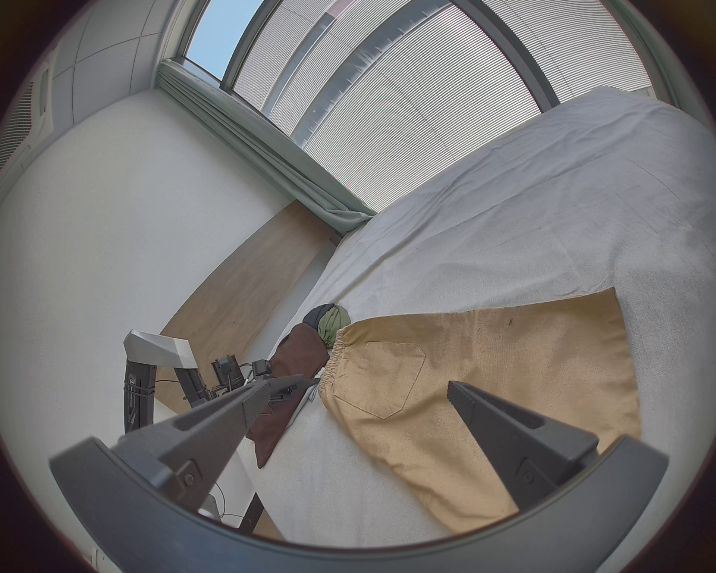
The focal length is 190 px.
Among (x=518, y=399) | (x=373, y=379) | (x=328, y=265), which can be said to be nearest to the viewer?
(x=518, y=399)

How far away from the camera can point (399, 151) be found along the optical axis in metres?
1.002

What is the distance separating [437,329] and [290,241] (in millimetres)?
1156

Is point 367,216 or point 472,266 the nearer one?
point 472,266

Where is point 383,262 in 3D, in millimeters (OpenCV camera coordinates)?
(88, -81, 637)

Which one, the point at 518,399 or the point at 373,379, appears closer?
the point at 518,399

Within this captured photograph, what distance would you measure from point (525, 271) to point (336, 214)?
1218mm

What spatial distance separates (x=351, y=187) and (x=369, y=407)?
130.9cm

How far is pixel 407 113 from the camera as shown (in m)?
0.834

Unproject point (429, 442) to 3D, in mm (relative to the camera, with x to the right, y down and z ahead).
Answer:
(82, 176, 175)

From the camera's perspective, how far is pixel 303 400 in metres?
0.426

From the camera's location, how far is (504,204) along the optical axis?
1.183 feet

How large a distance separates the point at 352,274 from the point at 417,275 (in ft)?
1.170

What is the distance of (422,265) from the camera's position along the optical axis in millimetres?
464

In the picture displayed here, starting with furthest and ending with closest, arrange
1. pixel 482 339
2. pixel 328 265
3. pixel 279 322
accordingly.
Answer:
pixel 328 265, pixel 279 322, pixel 482 339

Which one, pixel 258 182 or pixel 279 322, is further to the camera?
pixel 258 182

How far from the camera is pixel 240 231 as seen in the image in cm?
104.1

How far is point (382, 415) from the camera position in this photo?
0.763ft

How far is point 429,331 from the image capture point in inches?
11.04

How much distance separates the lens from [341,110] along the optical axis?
905 millimetres

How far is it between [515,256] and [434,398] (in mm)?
258

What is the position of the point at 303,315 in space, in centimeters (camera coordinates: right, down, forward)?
(-24.5, 13.2, 85.8)

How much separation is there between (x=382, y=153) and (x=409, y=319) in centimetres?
113.6
